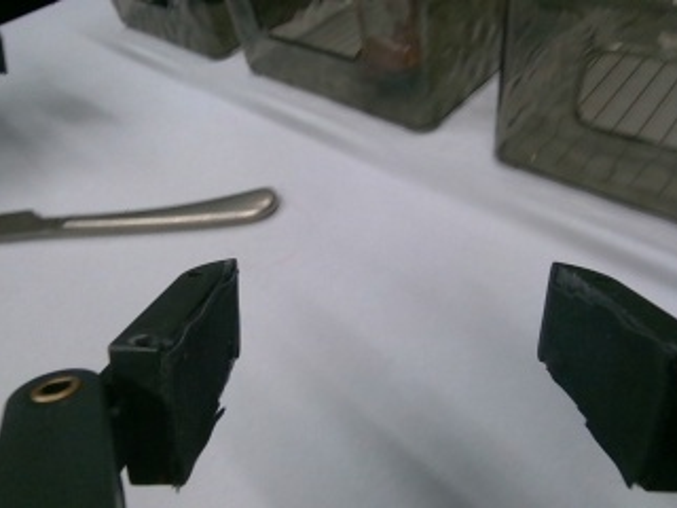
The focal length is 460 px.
**What depth does the camera see the knife at (108,223) at? Give it in cm. Round it. Just the number.**
23

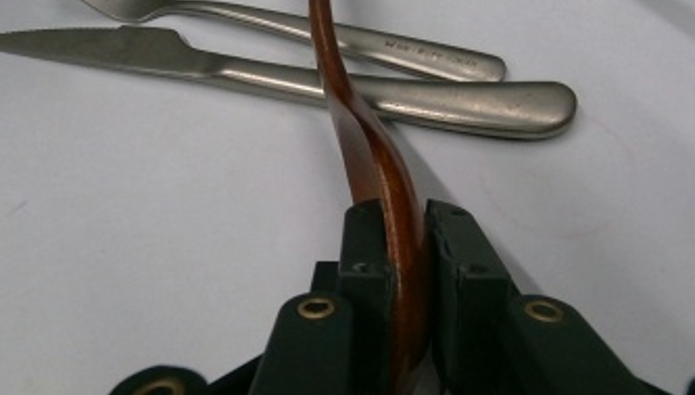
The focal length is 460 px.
**What depth does the camera see the wooden spoon at (366,149) at? Give it in cm. Round it. Just the number.**
10

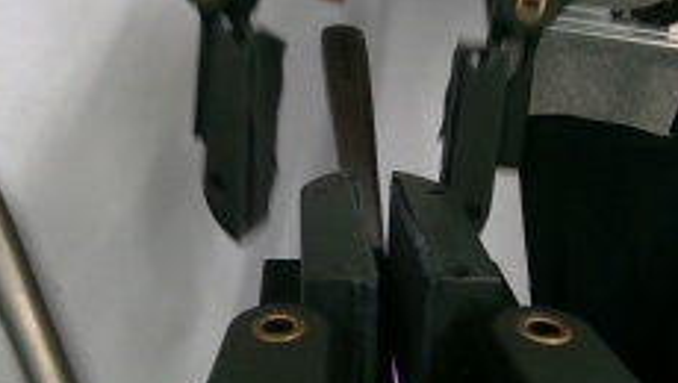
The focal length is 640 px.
**What depth does the camera see the spot at (187,246) at? Give it in cm. Round it. Just the number.**
19

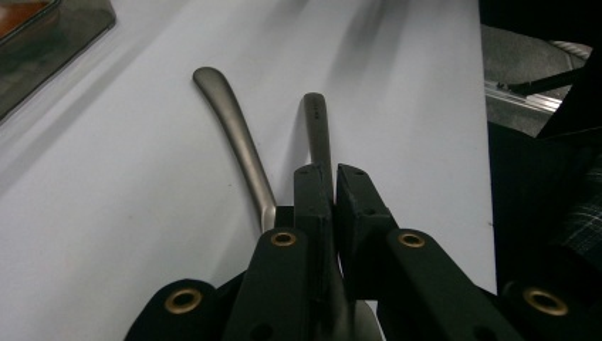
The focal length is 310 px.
**What depth does the camera see the straight utensil at (317,124) at? Give it in cm. Round it. Just the number.**
18

